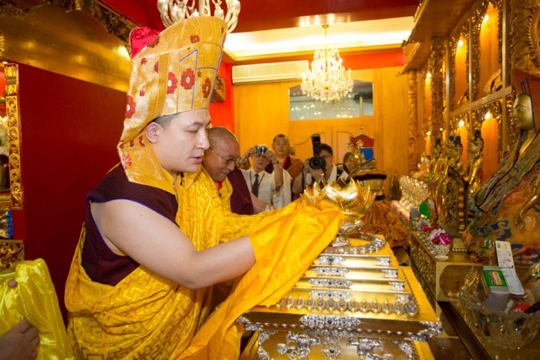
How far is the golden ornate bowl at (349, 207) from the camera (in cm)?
131.0
